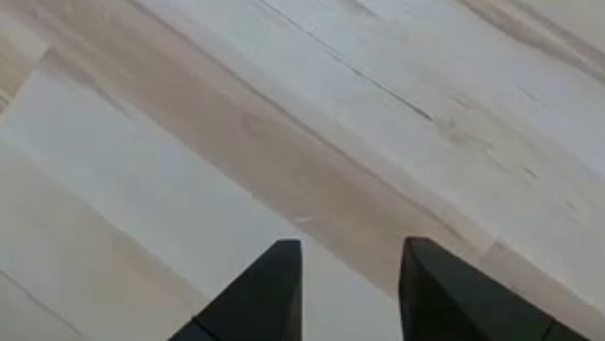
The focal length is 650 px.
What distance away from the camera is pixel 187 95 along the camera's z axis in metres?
0.26

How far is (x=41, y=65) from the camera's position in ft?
0.87

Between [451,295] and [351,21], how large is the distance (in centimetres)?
19.3

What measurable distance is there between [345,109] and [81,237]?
0.389 feet

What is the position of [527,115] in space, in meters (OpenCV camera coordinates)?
(0.088, -0.022, 0.258)

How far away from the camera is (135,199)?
0.26 metres

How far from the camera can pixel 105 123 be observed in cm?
26.3

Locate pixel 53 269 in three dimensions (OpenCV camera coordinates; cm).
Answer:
(-10.1, 4.0, 26.3)

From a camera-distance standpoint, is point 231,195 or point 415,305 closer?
point 415,305

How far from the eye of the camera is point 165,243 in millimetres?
262

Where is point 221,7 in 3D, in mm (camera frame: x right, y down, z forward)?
(-33, -66, 262)

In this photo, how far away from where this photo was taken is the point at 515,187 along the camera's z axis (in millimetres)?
258

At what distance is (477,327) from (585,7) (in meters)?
0.22

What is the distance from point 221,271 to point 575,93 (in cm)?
15.7

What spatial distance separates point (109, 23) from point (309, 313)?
0.14 metres

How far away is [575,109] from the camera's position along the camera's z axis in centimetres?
25.7

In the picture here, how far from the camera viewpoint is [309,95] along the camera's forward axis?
260mm

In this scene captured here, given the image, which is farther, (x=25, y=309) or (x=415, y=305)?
(x=25, y=309)

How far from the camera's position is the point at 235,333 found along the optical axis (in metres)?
0.07

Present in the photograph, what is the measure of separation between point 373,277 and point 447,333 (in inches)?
7.01

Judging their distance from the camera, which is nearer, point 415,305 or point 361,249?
point 415,305
